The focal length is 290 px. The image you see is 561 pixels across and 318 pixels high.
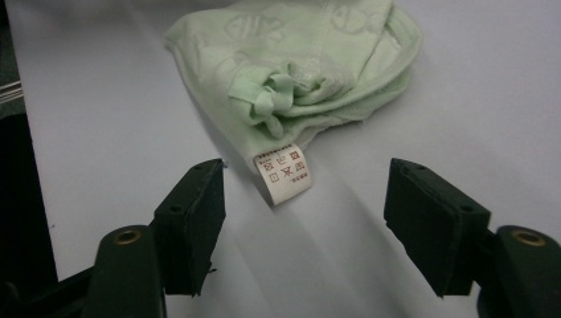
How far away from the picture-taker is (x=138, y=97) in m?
0.153

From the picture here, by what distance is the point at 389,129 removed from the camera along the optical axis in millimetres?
143

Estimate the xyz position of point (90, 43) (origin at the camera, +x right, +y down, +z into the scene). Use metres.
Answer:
(-0.118, -0.072, 0.178)

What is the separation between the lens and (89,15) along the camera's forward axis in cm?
19.4

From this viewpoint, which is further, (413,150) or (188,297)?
(413,150)

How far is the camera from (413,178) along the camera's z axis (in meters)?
0.080

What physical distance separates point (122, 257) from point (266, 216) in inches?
2.68

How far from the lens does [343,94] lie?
0.134m

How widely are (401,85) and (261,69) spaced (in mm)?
80

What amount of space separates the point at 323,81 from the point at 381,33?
0.075m

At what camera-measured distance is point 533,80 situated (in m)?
0.162

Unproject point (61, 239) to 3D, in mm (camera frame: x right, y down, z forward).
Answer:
(-85, 32, 112)

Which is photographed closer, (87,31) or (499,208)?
(499,208)

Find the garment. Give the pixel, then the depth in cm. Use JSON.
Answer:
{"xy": [298, 60], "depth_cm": 13.7}

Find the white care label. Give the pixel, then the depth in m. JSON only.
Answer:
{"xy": [283, 172], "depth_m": 0.121}

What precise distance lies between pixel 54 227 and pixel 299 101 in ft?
0.369

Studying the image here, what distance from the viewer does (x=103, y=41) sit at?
0.585 ft

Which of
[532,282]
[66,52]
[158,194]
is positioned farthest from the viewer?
[66,52]

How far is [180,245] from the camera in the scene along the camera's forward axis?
0.064 m
